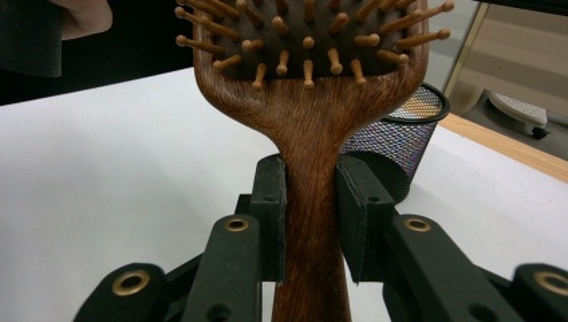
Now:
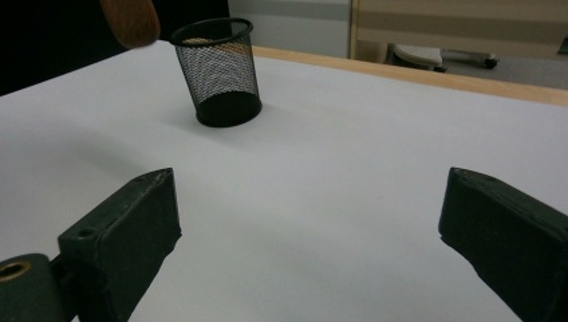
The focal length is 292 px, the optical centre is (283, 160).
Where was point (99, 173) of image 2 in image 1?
hidden
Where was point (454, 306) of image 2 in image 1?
out of view
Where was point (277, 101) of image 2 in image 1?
[426, 182]
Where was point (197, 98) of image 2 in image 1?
hidden
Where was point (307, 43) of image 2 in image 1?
hidden
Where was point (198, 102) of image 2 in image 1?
hidden
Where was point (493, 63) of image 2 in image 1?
out of view
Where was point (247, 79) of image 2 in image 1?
[415, 162]
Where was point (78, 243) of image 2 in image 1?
on the gripper
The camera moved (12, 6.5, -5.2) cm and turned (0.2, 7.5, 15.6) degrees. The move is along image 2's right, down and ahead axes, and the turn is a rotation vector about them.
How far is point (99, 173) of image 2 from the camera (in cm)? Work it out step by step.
In image 1: hidden, so can't triangulate
Depth by eye ≈ 29.0 cm
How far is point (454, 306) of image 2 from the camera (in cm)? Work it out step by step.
In image 1: out of view, so can't triangulate
Depth by eye ≈ 16.6 cm
